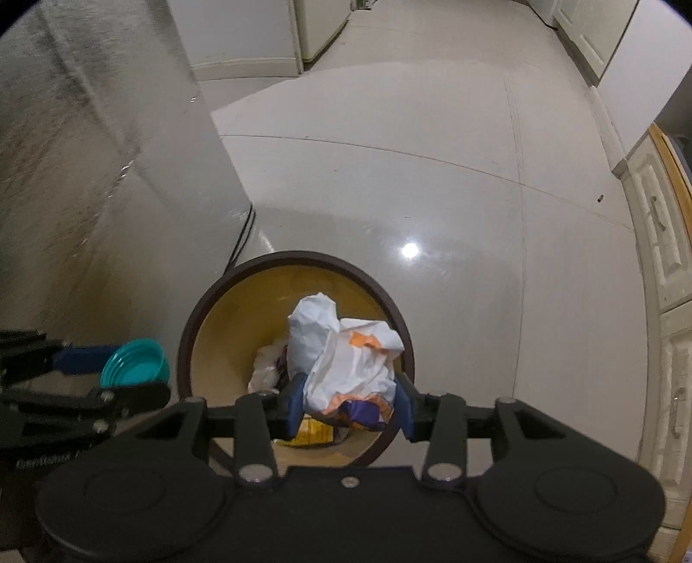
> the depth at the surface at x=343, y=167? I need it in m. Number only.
0.706
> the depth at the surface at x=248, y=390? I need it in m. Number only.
0.436
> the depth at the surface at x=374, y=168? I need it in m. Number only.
0.703
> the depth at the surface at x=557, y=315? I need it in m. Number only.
0.585
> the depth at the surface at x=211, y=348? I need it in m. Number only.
0.361
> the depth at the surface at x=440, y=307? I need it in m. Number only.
0.597
